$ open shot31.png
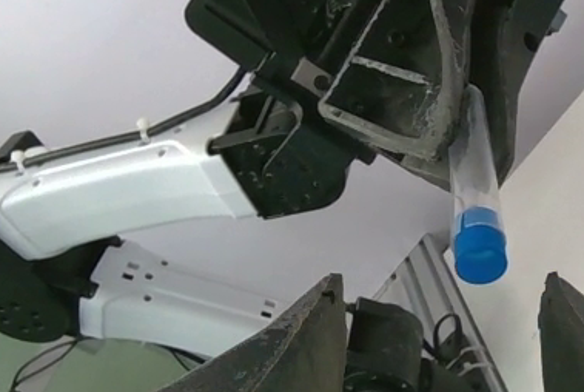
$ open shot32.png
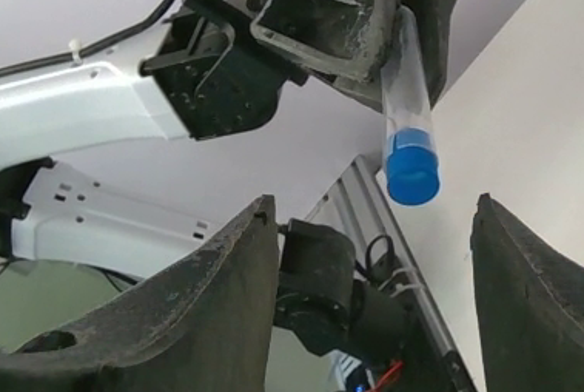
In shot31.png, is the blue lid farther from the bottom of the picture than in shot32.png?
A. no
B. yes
A. no
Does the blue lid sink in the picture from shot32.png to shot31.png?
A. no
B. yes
B. yes
